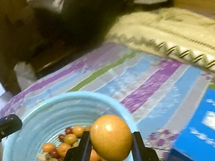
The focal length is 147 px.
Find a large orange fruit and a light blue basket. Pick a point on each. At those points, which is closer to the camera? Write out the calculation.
Large orange fruit: at (111, 138), depth ~ 10.4 cm
Light blue basket: at (35, 126), depth ~ 41.5 cm
Compare the depths: 10.4 < 41.5
Closer: large orange fruit
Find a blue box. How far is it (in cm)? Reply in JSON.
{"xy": [207, 133], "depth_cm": 18.1}
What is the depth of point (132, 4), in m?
1.232
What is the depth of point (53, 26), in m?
1.174
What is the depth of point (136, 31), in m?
0.858
